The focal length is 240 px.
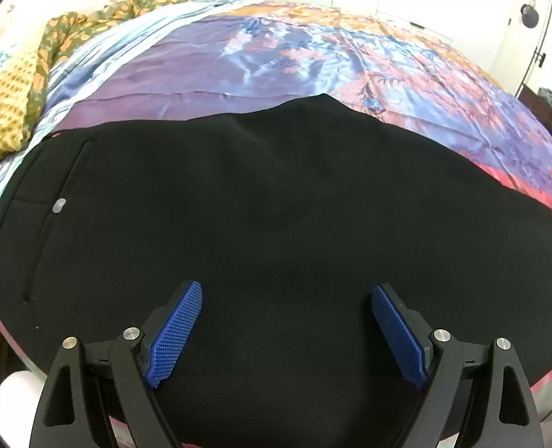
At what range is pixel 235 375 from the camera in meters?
0.09

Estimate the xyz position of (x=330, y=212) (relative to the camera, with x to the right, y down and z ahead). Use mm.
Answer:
(31, -6, 134)

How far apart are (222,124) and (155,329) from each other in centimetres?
14.9

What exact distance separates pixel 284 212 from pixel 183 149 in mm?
83

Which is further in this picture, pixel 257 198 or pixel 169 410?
pixel 257 198

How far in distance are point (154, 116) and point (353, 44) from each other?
17.92 inches

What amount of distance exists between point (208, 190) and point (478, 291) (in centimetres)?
18.0

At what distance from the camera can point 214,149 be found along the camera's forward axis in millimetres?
154

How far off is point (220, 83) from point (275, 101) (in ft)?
0.28

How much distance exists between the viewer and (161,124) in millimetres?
164

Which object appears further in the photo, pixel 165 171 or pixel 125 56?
pixel 125 56

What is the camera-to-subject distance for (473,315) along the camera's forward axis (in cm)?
10.0

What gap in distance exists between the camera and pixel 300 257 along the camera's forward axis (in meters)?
0.12

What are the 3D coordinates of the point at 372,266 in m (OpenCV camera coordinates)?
(0.050, 0.023, 0.118)

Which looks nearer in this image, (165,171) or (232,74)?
(165,171)

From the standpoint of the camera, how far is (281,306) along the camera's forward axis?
0.356ft

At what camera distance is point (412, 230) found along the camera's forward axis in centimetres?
12.8

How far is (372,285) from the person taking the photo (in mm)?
113

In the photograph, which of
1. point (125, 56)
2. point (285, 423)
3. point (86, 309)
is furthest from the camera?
point (125, 56)

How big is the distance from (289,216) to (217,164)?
58 millimetres

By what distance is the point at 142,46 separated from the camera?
0.37 metres

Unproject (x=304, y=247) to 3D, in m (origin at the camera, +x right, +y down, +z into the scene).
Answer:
(0.015, 0.012, 0.123)

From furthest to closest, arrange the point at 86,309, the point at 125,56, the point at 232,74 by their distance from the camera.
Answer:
the point at 125,56 → the point at 232,74 → the point at 86,309
